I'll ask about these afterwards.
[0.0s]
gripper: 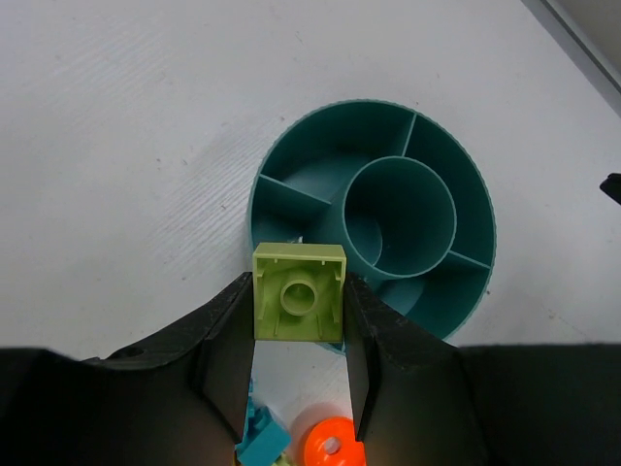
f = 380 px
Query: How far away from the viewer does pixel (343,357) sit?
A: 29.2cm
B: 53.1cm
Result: A
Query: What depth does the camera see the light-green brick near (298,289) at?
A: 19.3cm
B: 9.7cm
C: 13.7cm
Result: C
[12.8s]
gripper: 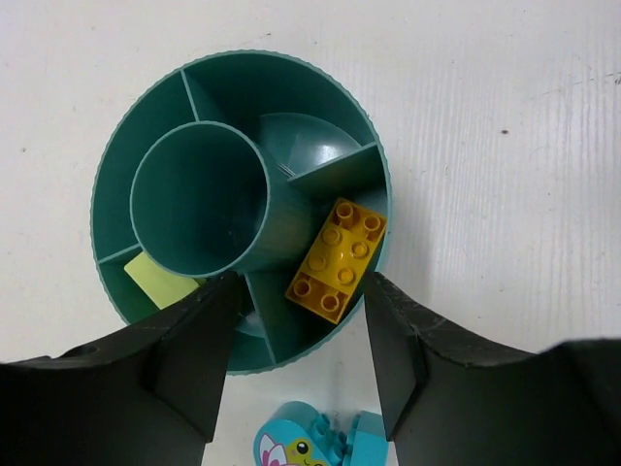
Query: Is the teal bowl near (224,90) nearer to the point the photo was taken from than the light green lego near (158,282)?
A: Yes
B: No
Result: B
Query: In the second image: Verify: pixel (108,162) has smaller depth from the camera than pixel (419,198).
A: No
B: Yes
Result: B
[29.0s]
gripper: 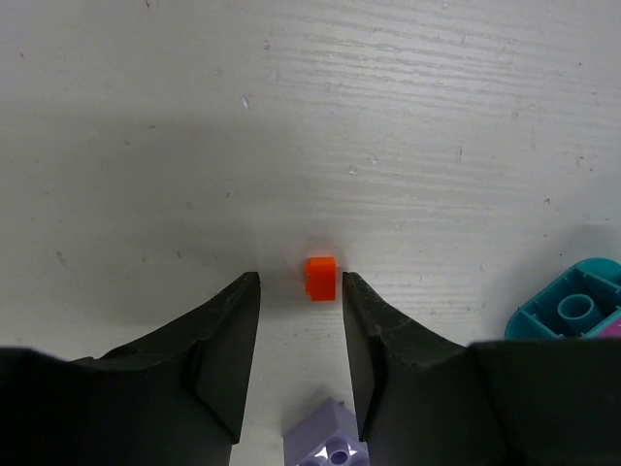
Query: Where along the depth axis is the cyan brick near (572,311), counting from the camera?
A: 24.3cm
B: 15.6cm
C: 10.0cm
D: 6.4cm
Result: B
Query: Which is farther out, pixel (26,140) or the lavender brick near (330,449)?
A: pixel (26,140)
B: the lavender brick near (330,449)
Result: B
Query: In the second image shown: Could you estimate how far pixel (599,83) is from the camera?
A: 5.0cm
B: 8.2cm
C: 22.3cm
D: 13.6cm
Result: C
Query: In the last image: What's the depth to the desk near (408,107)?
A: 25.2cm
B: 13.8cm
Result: B
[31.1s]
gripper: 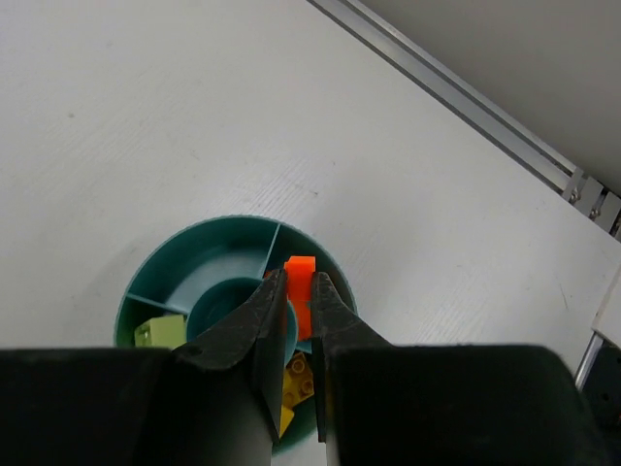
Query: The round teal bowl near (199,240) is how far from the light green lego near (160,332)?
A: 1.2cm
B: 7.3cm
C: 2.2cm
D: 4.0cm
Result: B
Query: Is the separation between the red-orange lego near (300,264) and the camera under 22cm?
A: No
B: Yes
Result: B
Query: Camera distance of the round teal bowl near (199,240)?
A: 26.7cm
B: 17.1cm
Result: A
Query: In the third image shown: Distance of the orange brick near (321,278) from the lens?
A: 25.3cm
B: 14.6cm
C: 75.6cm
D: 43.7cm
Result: B
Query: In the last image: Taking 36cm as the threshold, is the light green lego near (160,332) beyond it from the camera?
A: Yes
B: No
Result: B
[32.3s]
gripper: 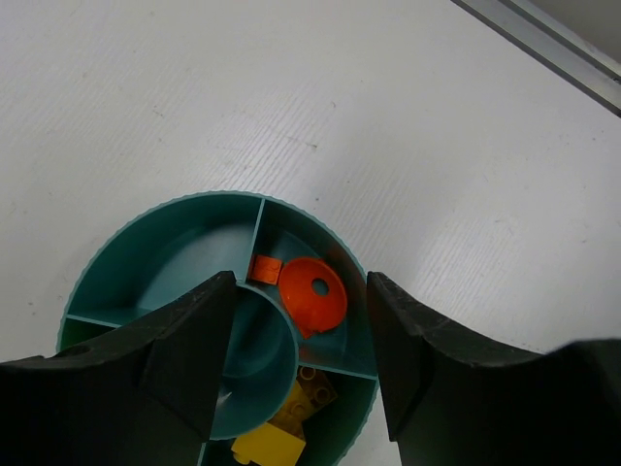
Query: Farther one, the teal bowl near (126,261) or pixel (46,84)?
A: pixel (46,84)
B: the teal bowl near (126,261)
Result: A
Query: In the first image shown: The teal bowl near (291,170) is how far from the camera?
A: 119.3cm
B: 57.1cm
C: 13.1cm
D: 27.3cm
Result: D
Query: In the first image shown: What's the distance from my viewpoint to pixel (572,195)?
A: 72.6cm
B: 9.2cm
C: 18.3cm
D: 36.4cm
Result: D
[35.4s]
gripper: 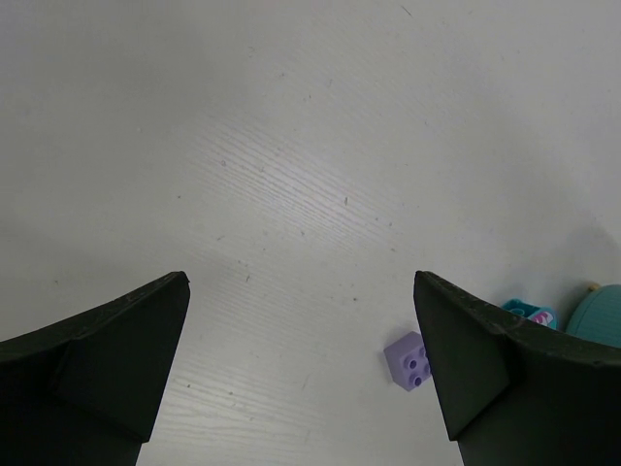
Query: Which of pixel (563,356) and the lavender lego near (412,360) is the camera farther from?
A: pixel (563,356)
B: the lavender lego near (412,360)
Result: B
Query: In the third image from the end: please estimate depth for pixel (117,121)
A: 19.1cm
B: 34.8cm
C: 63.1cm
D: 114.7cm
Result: B
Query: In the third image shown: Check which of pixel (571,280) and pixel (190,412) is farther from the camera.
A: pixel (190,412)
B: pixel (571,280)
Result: B
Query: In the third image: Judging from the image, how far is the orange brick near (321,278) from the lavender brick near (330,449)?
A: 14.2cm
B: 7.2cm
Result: B
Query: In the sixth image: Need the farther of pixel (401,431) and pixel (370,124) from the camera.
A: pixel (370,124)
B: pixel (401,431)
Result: B
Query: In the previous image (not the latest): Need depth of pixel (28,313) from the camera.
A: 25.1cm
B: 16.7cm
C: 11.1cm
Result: A
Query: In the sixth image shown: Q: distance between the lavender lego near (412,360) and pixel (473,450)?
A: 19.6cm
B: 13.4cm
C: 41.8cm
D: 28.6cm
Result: A
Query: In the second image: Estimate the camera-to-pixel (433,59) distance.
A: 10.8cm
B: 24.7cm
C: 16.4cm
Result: B
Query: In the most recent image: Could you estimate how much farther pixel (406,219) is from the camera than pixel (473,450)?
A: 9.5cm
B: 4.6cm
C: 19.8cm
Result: C
